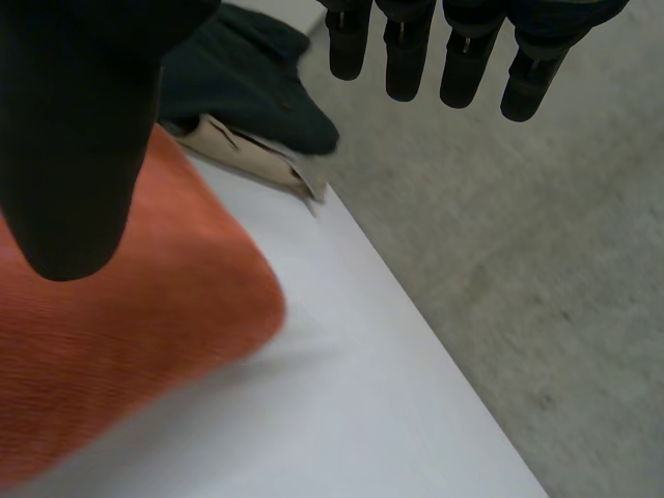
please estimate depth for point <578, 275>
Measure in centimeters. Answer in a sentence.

From the lens, point <578, 275> is about 55.6 centimeters away.

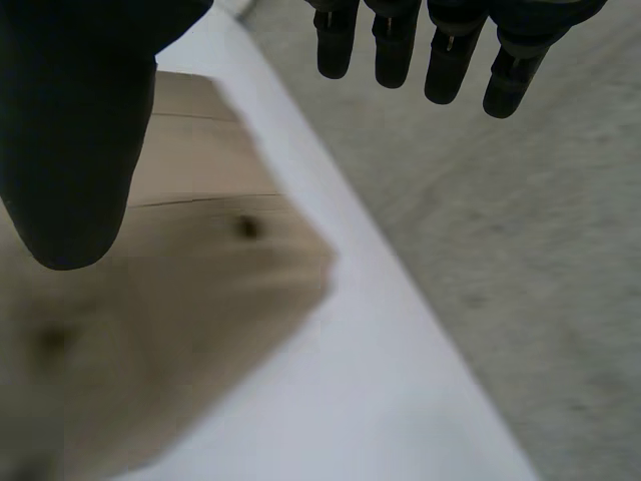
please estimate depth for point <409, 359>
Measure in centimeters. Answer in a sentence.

From the lens, point <409, 359> is about 47.8 centimeters away.

